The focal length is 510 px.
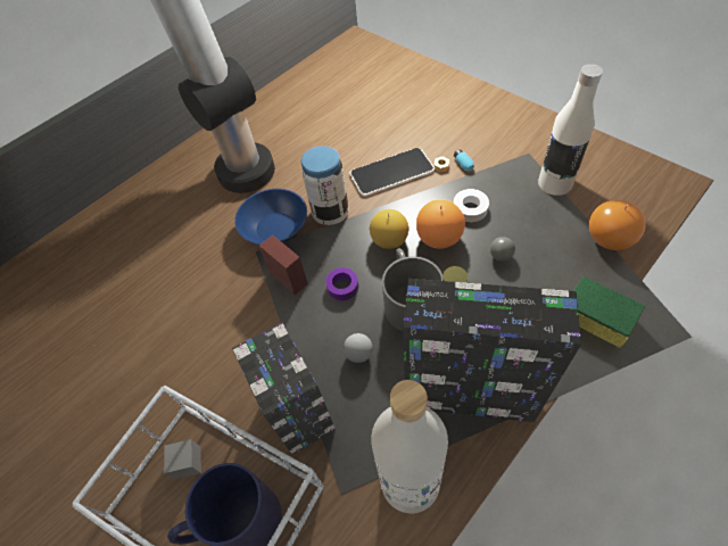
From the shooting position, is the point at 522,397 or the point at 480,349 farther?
the point at 522,397

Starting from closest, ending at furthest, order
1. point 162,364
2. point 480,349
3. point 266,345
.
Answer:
point 480,349 < point 266,345 < point 162,364

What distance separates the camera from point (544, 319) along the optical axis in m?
0.514

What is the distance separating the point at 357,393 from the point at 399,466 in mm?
258

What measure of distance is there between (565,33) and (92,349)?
7.363 ft

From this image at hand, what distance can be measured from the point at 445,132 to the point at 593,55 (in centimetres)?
147.8

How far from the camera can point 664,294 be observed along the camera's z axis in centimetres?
146.9

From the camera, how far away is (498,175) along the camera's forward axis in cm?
95.0

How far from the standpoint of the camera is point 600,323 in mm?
728

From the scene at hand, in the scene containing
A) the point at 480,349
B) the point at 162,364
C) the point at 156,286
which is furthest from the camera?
the point at 156,286

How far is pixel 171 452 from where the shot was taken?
67.3 cm

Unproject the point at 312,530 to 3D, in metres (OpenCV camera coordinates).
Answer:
(-0.065, 0.322, 0.639)

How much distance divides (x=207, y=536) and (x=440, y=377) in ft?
1.068

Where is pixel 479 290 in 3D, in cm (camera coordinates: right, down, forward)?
(12.2, 1.9, 53.9)

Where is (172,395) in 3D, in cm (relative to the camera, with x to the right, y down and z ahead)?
(-25.1, 16.0, 66.9)

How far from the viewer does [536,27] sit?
225.9cm

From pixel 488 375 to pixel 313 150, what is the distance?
462 millimetres

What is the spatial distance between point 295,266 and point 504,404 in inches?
14.30

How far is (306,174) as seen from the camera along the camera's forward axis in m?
0.823

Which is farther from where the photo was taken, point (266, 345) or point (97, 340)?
point (97, 340)

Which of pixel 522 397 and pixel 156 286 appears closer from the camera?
pixel 522 397

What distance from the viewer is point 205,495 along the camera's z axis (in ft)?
1.991

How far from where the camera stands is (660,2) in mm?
2292
